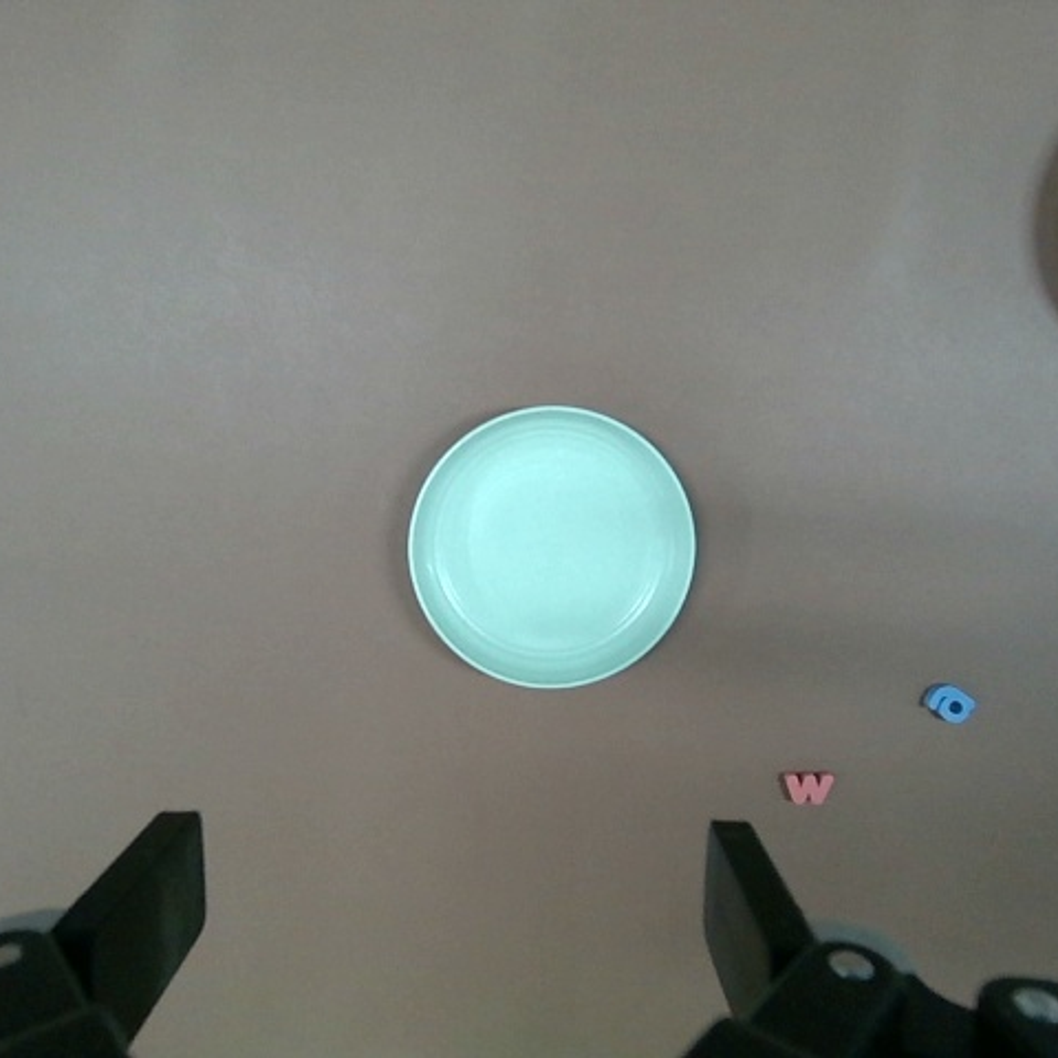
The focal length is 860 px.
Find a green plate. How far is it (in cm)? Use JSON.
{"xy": [554, 547], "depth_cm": 61.7}
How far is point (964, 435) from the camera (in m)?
0.618
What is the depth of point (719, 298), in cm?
59.8
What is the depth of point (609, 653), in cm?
61.7
